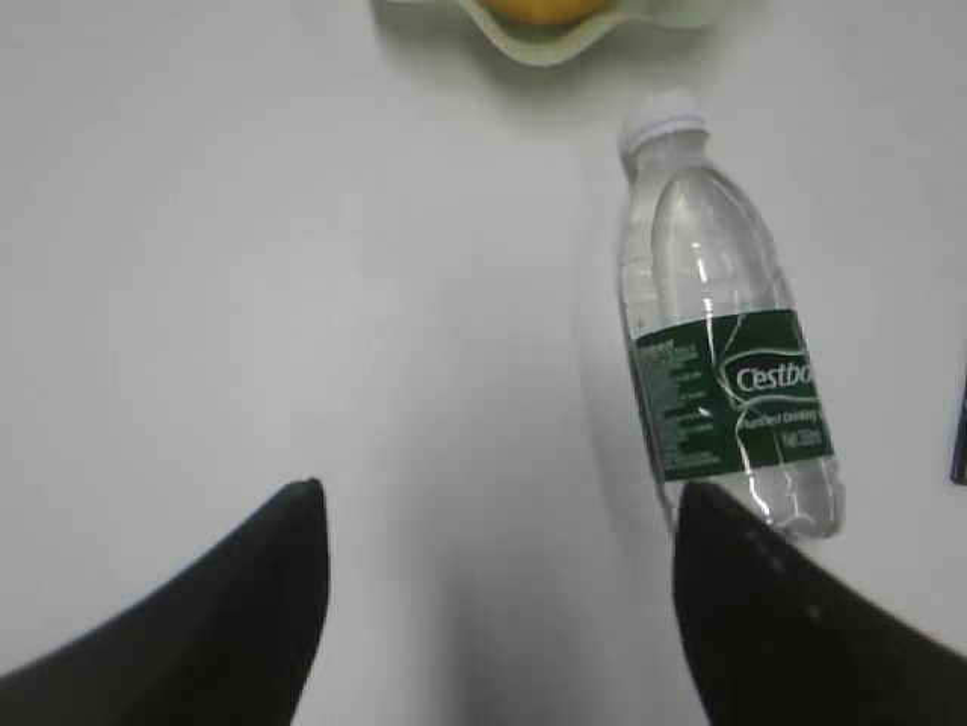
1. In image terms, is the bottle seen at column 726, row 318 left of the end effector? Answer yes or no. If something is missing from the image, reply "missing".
no
